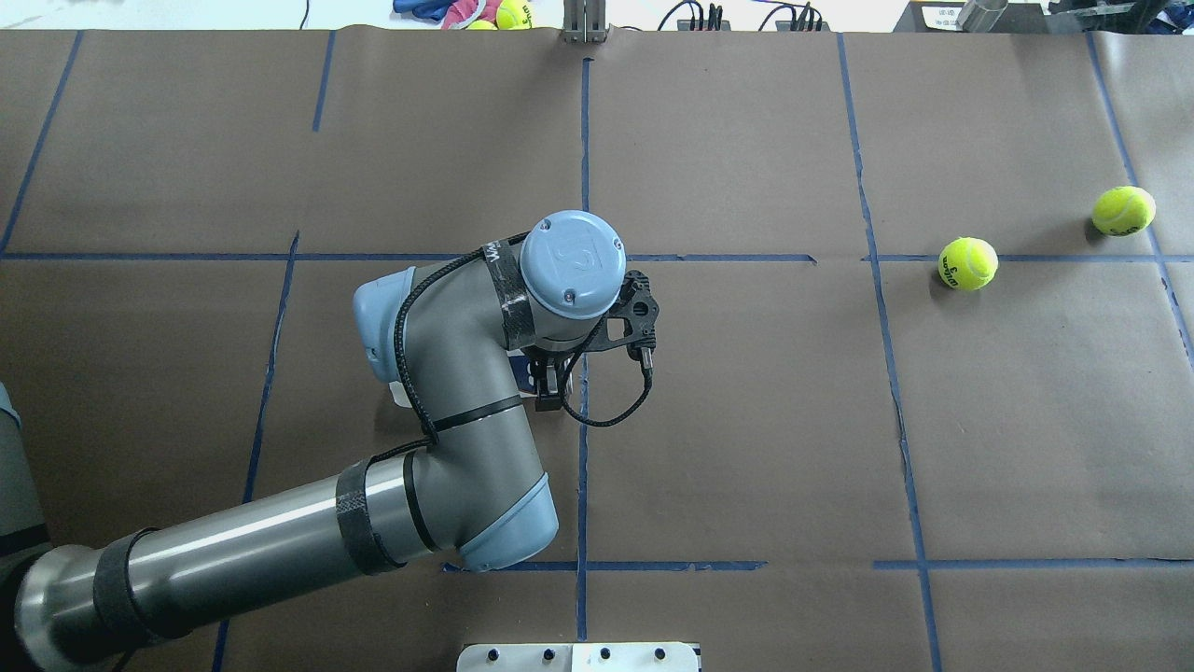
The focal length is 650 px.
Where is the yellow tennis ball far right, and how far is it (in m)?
(1125, 210), 0.871 m
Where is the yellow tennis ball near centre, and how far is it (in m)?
(964, 263), 0.836 m
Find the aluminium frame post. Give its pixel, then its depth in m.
(584, 21), 0.992 m
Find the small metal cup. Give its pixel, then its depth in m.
(975, 16), 1.080 m
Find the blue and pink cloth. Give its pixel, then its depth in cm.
(455, 15), 116.6 cm
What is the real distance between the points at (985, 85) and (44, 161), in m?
1.402
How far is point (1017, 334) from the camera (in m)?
0.859
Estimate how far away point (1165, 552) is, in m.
0.767
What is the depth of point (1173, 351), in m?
0.857
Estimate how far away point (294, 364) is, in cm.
83.6
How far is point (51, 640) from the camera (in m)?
0.429
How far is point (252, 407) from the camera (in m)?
0.819
